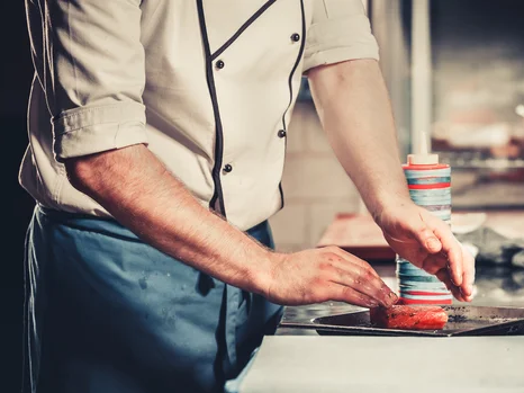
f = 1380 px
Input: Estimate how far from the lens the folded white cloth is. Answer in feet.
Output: roughly 4.5 feet
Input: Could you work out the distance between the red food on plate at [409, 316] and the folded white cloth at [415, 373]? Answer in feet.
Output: roughly 0.7 feet
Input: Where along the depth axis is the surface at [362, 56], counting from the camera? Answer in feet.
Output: roughly 6.6 feet
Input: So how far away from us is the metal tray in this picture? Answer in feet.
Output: roughly 5.2 feet
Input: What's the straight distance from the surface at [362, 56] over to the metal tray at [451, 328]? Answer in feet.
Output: roughly 1.8 feet
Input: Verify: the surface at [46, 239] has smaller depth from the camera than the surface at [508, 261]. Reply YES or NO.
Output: YES
